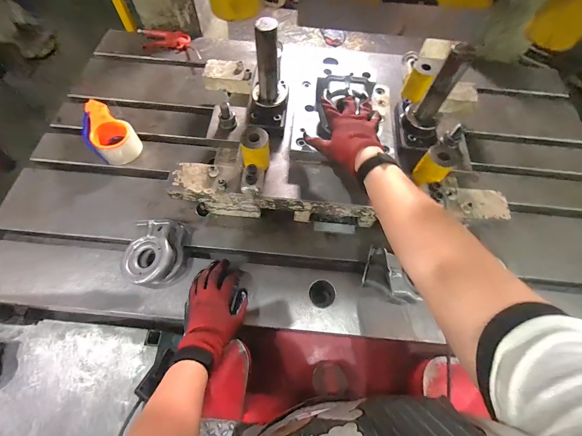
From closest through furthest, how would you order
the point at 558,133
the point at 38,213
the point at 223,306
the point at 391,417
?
the point at 391,417 → the point at 223,306 → the point at 38,213 → the point at 558,133

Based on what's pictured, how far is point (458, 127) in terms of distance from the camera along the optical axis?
0.563 m

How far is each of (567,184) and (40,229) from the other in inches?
46.84

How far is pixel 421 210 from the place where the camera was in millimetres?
330

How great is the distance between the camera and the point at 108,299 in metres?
0.530

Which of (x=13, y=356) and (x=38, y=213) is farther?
(x=13, y=356)

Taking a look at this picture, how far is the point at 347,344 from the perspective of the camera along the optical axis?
0.534 meters

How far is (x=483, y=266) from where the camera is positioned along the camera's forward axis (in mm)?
273

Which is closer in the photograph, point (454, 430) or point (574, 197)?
point (454, 430)

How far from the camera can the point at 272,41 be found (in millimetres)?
452

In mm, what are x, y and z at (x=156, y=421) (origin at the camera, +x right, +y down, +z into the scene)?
(-139, 211, 280)

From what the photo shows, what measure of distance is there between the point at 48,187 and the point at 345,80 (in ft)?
2.229

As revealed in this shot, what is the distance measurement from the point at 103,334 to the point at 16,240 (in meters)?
0.415

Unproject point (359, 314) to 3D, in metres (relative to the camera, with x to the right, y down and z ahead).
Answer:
(0.131, 0.186, 0.523)

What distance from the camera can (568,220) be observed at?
2.025 feet

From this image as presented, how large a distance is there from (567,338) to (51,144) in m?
0.939

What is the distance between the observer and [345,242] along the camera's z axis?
57.4 cm

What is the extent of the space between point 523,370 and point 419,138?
1.415ft

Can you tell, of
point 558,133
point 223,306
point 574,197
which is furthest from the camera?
point 558,133

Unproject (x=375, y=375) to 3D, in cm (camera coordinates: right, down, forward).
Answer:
(16.2, 30.4, 52.1)

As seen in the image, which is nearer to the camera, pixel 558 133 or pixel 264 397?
pixel 264 397

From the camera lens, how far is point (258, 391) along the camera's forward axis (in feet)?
1.676

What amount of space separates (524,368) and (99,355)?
1.007 m
